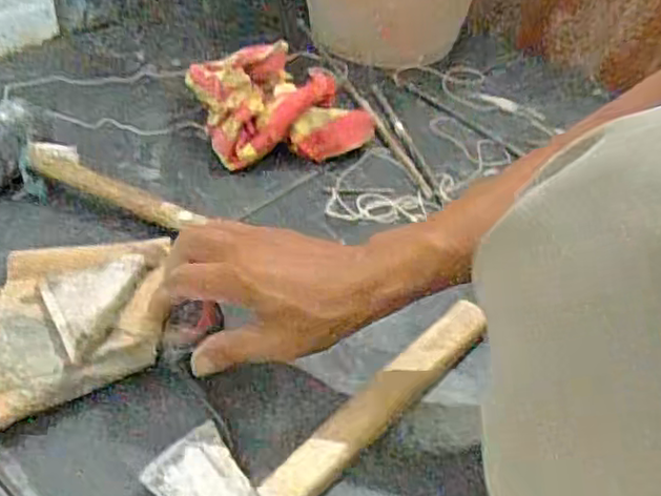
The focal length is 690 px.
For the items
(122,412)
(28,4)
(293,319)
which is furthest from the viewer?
(28,4)

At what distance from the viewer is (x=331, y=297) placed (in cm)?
41.2

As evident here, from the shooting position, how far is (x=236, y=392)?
471mm

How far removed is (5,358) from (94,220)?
18.0cm

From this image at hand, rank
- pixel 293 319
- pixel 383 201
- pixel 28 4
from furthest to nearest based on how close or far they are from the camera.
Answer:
pixel 28 4, pixel 383 201, pixel 293 319

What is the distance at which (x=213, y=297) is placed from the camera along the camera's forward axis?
1.389ft

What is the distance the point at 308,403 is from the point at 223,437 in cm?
6.4

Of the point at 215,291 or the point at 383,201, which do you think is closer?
the point at 215,291

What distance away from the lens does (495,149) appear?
2.471 feet

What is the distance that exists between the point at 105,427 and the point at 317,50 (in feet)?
1.864

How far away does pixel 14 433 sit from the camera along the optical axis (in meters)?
0.439

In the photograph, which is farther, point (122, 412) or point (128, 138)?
point (128, 138)

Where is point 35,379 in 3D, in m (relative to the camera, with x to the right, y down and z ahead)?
(-0.193, 0.087, 0.443)

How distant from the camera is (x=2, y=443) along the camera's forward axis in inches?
17.12

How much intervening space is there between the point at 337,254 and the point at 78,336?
18.2 centimetres

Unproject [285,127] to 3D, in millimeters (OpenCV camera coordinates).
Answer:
(-45, -114, 673)

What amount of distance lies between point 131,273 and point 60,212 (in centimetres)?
13.8

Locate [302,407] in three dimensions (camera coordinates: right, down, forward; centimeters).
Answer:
(-2.1, 11.1, 47.2)

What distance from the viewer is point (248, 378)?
47.9cm

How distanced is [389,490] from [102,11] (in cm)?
80.4

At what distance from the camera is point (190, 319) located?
483 millimetres

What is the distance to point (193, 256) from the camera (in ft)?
1.461

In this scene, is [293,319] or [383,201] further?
[383,201]
